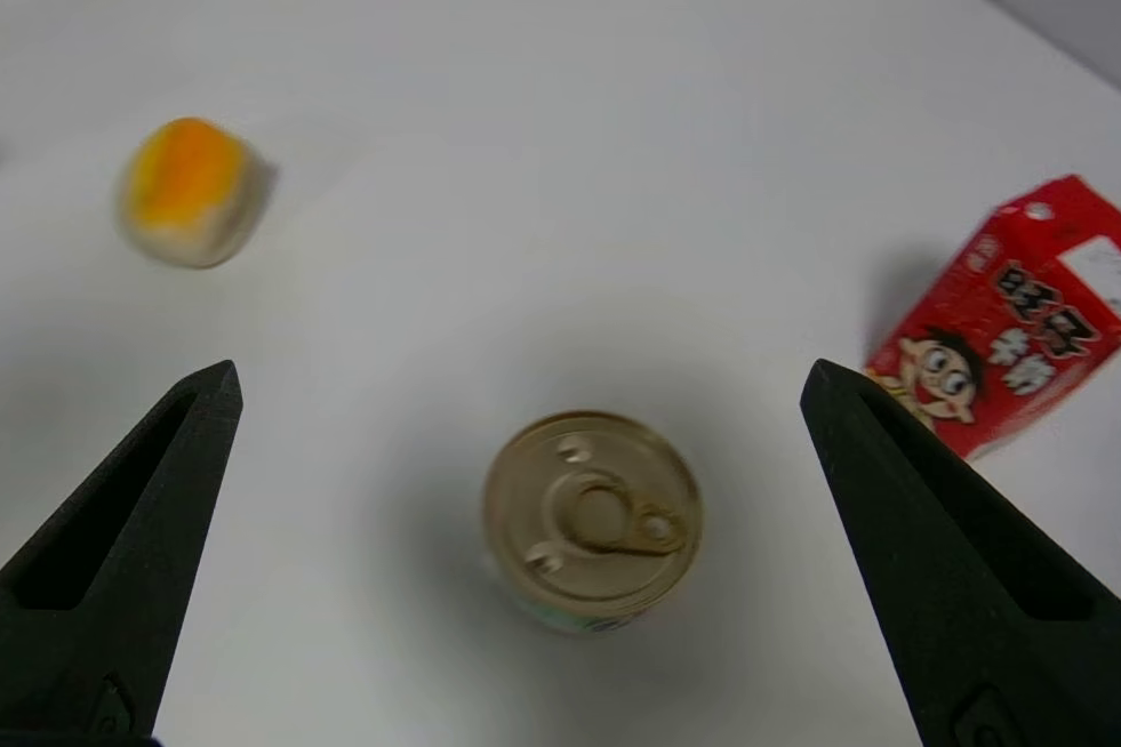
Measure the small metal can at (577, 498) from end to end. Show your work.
Actual size ~ 6.5 cm
Endpoints: (528, 428), (651, 604)
Size in pixels = sqrt((651 - 528)**2 + (604 - 428)**2) = 215 px
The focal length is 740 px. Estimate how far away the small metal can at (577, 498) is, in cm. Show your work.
Depth = focal length * actual size / size in pixels = 740 * 6.5 / 215 = 22.4 cm
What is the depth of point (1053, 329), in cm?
20.2
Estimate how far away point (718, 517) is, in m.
0.26
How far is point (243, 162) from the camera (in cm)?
30.5
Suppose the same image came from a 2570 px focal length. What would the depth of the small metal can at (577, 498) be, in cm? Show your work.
Depth = focal length * actual size / size in pixels = 2570 * 6.5 / 215 = 77.7 cm
